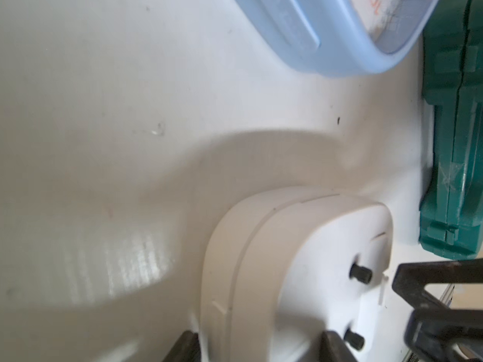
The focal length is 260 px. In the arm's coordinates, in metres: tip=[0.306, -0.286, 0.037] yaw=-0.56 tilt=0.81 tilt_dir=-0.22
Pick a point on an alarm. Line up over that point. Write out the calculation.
Alarm: pixel (251, 268)
Spot straight below the gripper: (259, 345)
Gap right in the image ≈ -0.008 m
Gap up in the image ≈ 0.033 m
Image right, in the arm's axes = (cos(yaw), sin(yaw)) = (cos(-0.56), sin(-0.56)) = (0.847, -0.531)
Image up, in the arm's axes = (-sin(yaw), cos(yaw)) = (0.531, 0.847)
Move = gap right × image right + gap up × image up = -0.008 × (0.847, -0.531) + 0.033 × (0.531, 0.847) = (0.011, 0.032) m
Goal = tip + move = (0.306, -0.286) + (0.011, 0.032) = (0.317, -0.254) m
Length of the move = √(0.011² + 0.032²) = 0.034 m
Lined up before the move (within 0.02 m)? 0.034 ≥ 0.02, so no
